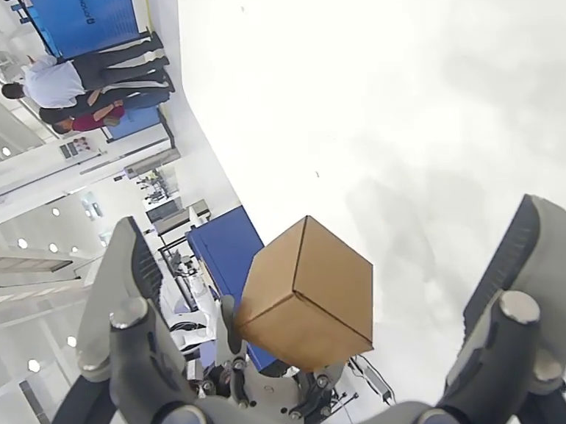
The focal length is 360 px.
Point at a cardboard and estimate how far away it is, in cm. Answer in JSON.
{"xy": [304, 308], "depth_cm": 25.2}
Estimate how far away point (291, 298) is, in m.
0.247
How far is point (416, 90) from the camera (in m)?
0.236
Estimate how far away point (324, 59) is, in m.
0.309
